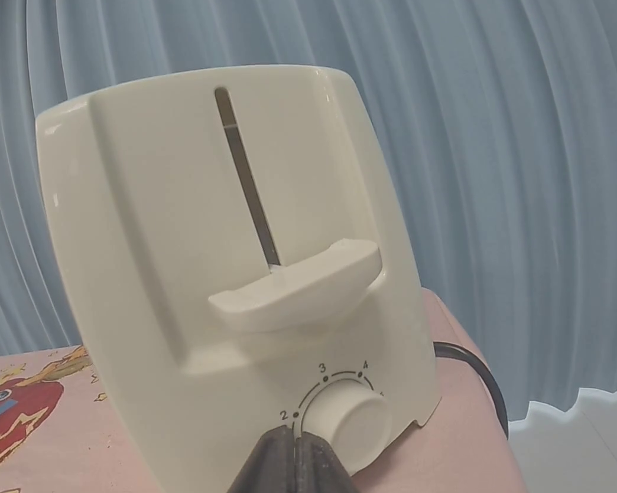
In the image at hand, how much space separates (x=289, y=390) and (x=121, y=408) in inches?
1.91

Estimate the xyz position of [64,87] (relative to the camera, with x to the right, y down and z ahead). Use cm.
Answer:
(-88.5, -61.3, 87.8)

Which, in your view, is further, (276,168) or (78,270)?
(276,168)

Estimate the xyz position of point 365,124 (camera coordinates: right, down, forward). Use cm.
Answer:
(2.1, -4.5, 11.0)

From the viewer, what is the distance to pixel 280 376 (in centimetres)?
8.4

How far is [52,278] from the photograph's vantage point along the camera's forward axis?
1.033 meters

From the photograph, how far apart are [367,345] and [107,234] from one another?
0.284 ft

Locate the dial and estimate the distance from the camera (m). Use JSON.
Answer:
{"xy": [350, 417], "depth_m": 0.084}

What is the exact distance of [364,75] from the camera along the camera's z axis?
73.0 centimetres

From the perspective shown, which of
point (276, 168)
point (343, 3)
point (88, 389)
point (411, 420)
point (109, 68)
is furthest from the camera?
point (109, 68)

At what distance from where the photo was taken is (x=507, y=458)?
9.0cm

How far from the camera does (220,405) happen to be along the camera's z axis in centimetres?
7.6

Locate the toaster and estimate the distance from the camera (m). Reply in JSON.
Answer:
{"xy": [178, 213], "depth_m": 0.075}

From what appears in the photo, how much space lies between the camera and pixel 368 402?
0.088 meters

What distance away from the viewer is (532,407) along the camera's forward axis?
850 mm

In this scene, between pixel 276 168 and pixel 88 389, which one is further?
pixel 88 389

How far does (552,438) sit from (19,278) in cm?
229.6

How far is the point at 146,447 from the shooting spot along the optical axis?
0.069m

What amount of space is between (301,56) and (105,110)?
2.591 ft

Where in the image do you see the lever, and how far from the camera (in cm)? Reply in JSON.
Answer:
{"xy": [298, 287], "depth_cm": 7.4}
